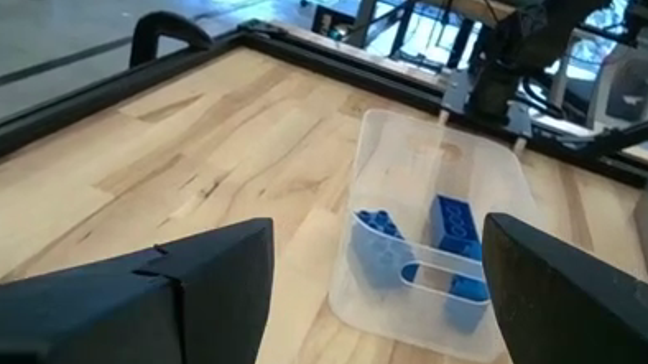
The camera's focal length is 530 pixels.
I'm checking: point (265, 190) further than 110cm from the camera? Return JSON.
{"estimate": false}
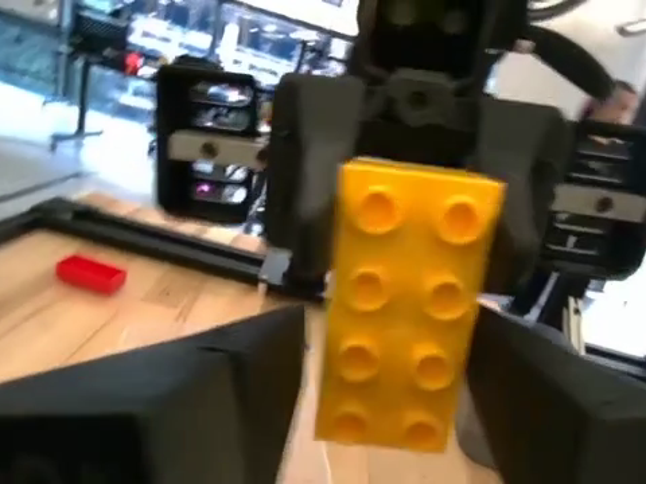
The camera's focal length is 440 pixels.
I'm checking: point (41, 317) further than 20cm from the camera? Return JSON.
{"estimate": true}
